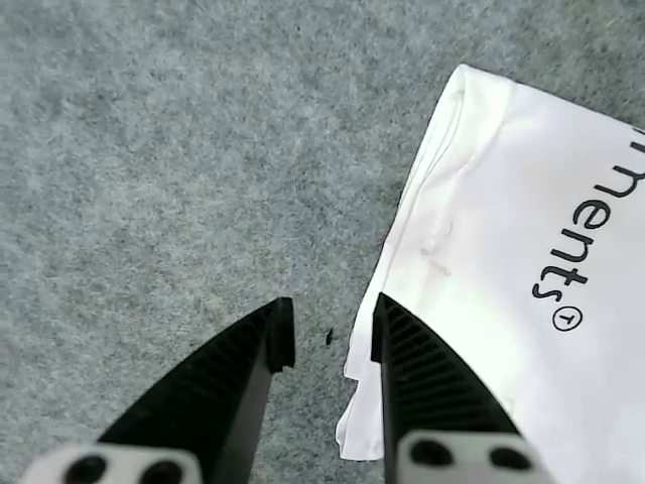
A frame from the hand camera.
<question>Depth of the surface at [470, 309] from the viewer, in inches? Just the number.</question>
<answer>7.2</answer>
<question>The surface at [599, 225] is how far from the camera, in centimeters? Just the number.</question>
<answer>17.2</answer>
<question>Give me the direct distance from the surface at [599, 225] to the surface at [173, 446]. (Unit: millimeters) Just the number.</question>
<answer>166</answer>
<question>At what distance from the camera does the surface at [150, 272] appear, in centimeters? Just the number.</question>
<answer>18.4</answer>
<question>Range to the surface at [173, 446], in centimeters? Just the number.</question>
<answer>7.7</answer>
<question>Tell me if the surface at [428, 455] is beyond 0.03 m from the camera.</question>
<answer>yes</answer>
